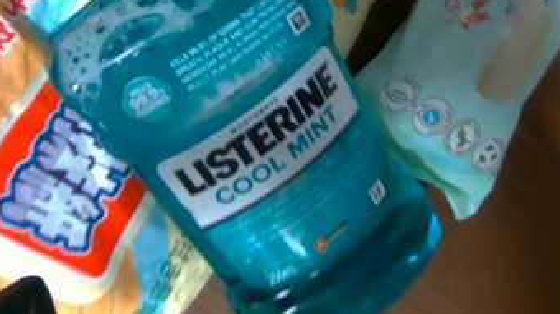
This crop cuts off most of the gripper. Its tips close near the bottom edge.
(1) up/down in my cam frame to face the blue bottle seen at (198, 69)
Solution: Up.
(2) How far ahead, along the approach direction, is the blue bottle seen at (198, 69) from the gripper fingers?
Solution: I'd say 4.0cm.
(3) Does the end effector have to travel left to line up with the blue bottle seen at (198, 69)?
Solution: Yes.
